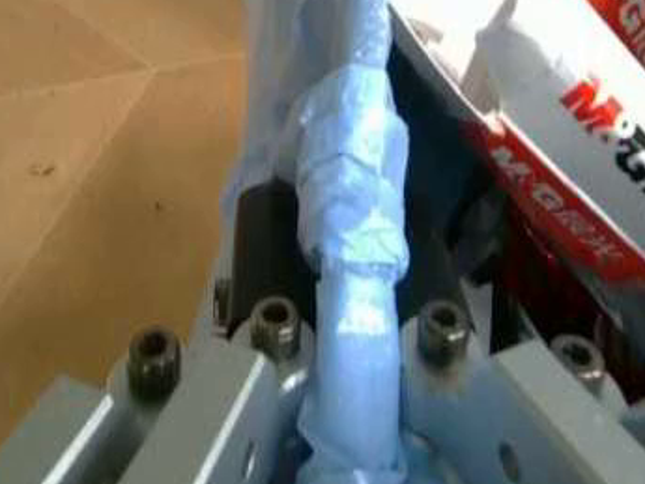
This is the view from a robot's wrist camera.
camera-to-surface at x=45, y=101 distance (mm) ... 485
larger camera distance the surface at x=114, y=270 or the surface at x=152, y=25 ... surface at x=152, y=25
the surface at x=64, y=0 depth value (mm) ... 524
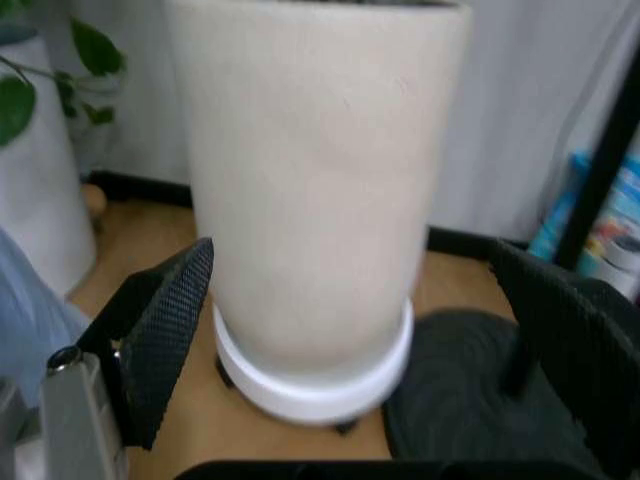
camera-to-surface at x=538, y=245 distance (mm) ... 756
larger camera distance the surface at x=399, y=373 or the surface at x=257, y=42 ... surface at x=399, y=373
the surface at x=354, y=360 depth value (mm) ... 504
